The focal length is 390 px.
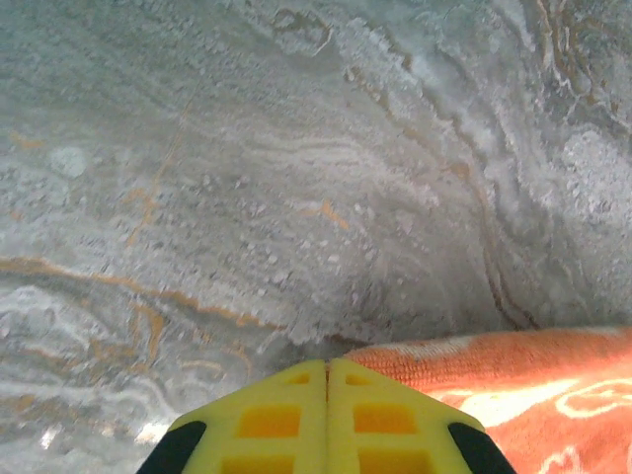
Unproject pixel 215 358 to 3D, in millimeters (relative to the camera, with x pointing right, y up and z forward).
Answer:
(-40, -46, 148)

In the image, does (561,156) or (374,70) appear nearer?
(374,70)

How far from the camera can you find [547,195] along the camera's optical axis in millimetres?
182

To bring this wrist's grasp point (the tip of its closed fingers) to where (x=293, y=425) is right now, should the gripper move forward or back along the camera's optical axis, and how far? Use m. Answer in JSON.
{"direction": "back", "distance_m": 0.022}

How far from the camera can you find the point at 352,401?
2.82 inches

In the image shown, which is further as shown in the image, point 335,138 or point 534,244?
point 534,244

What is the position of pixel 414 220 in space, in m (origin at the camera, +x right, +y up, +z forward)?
(0.040, 0.007, 0.165)

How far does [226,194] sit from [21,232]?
68mm

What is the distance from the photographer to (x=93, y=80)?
0.128 meters

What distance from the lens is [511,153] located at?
0.174 meters

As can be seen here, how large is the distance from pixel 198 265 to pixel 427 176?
99 millimetres

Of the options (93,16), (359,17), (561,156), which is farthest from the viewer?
(561,156)

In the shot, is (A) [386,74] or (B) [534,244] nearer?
(A) [386,74]

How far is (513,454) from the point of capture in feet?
0.598

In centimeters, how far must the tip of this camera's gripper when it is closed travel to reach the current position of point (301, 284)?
6.4

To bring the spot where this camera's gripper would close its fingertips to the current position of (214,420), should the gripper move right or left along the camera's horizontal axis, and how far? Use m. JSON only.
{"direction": "left", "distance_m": 0.019}

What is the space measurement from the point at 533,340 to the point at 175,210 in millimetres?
153

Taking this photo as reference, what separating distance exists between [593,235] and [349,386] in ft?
0.582

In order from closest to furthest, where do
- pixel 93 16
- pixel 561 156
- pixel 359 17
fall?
pixel 93 16, pixel 359 17, pixel 561 156

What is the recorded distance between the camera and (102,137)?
0.130 metres

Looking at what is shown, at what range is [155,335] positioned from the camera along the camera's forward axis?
0.463 feet

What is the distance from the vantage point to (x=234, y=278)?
14.7 centimetres

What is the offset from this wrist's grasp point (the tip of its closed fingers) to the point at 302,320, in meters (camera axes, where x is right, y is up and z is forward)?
(-0.009, 0.002, 0.063)

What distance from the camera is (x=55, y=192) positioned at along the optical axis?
128 millimetres

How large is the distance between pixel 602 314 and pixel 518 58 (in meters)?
0.136

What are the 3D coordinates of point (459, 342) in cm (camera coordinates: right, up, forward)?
(5.4, -4.0, 14.9)

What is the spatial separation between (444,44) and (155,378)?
0.175 metres
